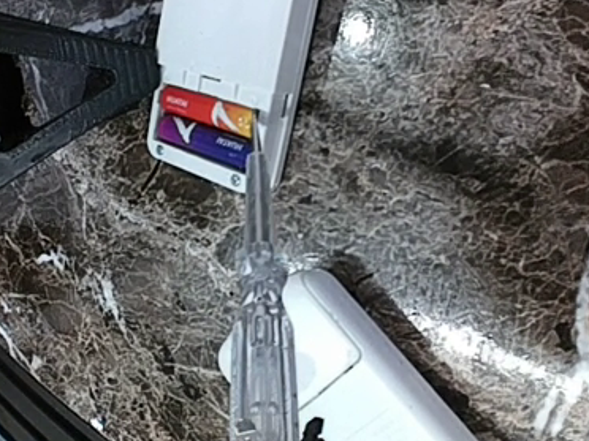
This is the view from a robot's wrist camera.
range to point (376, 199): 164 millimeters.
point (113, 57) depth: 170 millimeters.
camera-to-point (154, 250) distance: 216 millimeters.
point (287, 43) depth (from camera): 156 millimeters.
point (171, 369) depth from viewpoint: 221 millimeters.
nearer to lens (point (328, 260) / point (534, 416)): Point (534, 416).
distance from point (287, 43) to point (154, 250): 105 millimeters.
